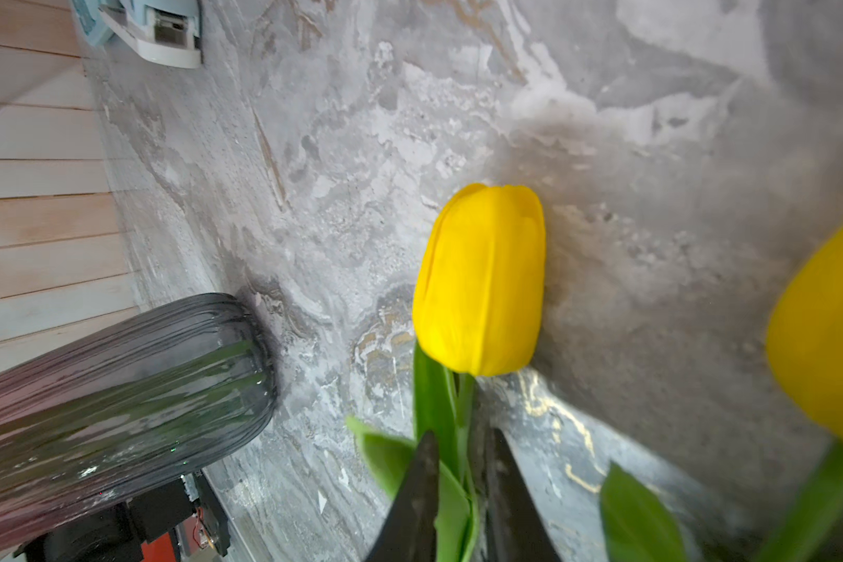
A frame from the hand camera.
Operator: From the wrist camera view, how far is the ribbed dark translucent vase located at (137, 403) from the fingertips? Report lengths in m.
Robot: 0.202 m.
